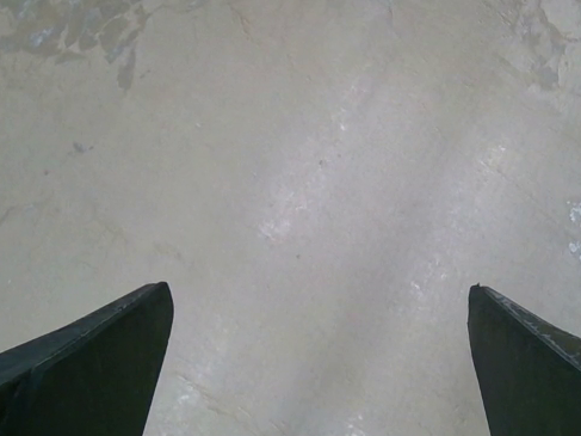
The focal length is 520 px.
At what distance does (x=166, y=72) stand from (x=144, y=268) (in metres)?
0.14

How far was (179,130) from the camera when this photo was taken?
1.197ft

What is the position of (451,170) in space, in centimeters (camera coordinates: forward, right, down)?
(30.6, 9.9, -2.9)

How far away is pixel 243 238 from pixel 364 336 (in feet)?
0.32

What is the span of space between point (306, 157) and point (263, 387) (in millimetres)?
144

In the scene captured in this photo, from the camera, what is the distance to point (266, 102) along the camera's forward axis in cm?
35.3

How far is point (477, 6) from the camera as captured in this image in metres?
0.33

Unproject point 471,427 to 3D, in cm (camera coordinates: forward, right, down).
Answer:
(26.9, 9.8, 11.3)

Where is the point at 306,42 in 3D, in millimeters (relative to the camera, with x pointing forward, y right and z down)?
(356, 11, -122)

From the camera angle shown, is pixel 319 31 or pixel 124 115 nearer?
pixel 319 31

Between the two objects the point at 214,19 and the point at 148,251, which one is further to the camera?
the point at 214,19

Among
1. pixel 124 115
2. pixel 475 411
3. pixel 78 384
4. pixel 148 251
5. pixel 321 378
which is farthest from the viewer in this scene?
pixel 124 115

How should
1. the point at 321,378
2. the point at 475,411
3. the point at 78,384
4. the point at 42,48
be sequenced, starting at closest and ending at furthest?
the point at 78,384, the point at 475,411, the point at 321,378, the point at 42,48

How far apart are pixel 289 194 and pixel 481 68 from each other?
0.15 meters

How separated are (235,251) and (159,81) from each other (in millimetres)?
142

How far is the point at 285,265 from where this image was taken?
320 millimetres

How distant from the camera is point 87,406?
105 mm

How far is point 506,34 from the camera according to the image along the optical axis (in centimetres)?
31.8

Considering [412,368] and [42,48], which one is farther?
[42,48]

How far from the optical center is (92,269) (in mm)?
356

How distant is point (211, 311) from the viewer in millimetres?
326

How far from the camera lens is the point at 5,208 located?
387 mm

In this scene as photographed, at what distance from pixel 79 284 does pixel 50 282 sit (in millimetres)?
22
